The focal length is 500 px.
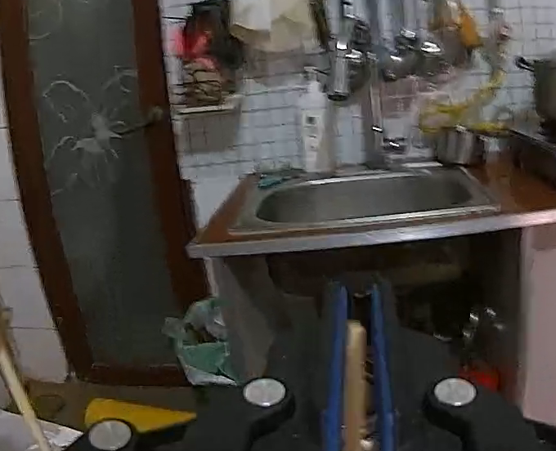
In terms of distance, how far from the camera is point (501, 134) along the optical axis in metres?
1.240

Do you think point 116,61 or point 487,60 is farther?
point 116,61

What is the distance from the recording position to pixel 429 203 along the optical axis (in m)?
0.976

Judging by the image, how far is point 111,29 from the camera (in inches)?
54.80

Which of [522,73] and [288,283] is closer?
[288,283]

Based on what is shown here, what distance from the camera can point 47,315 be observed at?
5.641 feet

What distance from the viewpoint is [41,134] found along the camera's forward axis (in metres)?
1.528

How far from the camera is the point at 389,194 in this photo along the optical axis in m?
1.076

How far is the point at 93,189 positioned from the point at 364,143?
0.872 meters

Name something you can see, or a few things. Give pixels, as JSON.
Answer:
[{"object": "pale wooden utensil", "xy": [356, 444]}]

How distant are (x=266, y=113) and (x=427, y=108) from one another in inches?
17.57

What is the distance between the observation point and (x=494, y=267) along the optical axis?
982 millimetres

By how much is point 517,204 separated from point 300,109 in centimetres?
66.6

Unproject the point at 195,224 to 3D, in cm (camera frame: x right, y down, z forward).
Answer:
(-25.4, -0.1, 153.1)

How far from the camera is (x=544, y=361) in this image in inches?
38.03

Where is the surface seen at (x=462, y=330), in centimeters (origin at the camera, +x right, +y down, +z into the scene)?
(47.4, 28.6, 124.6)

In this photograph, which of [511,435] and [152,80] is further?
[152,80]

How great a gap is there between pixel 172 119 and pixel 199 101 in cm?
23.1
